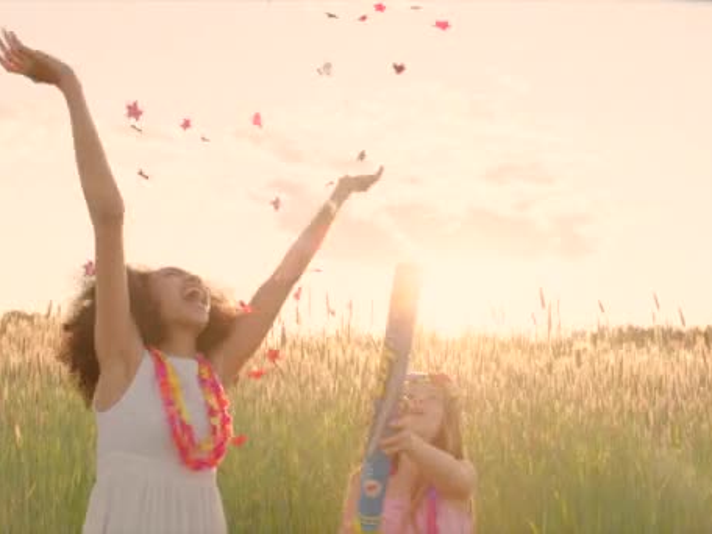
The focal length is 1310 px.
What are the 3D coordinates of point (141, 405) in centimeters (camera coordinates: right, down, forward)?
(-66, 42, 405)

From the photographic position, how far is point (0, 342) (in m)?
10.6

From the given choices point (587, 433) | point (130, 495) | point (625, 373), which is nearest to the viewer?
point (130, 495)

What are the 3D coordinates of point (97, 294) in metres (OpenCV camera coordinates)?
(-0.77, 0.08, 3.95)

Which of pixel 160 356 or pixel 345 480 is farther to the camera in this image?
pixel 345 480

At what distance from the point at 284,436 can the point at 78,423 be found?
1.35 metres

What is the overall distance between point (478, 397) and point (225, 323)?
14.3 feet

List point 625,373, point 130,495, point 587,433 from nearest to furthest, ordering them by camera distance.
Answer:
point 130,495
point 587,433
point 625,373

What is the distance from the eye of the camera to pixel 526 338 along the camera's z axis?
12.7 metres

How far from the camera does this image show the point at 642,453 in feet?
25.0

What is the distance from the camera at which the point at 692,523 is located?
7.06 m

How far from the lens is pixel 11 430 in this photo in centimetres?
777

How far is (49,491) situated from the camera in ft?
23.2

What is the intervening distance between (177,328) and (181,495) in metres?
0.54

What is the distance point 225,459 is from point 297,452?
451mm

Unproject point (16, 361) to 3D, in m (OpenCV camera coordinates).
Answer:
(-2.42, 0.67, 9.41)

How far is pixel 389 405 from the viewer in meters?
4.15

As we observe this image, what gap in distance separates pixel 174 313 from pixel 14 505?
3.04 meters

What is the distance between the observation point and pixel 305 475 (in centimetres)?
726

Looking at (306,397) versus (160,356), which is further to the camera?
(306,397)

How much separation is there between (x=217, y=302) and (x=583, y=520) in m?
3.10

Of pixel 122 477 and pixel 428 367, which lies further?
pixel 428 367

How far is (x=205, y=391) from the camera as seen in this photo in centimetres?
419
